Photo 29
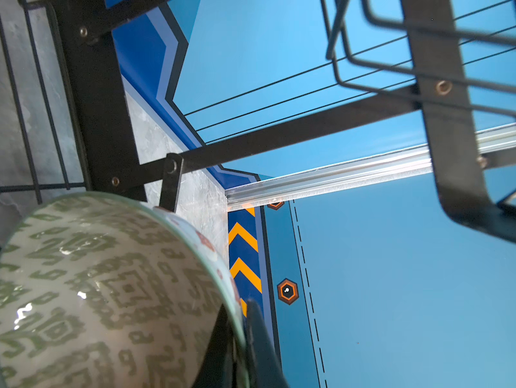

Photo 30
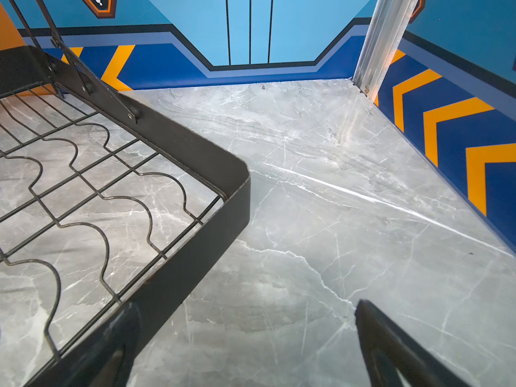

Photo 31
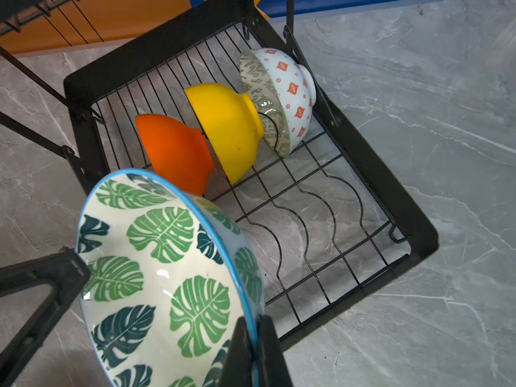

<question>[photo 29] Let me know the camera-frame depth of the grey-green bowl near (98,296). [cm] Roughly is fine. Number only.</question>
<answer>12</answer>
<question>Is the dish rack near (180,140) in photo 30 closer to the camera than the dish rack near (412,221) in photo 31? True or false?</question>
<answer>true</answer>
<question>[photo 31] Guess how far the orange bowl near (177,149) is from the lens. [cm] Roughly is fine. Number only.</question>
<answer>23</answer>
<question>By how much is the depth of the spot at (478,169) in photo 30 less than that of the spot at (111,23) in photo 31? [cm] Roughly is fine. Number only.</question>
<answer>17</answer>
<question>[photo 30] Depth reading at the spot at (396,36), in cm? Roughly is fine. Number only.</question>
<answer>37</answer>
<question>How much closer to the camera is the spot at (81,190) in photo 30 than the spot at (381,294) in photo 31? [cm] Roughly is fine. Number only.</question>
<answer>4</answer>
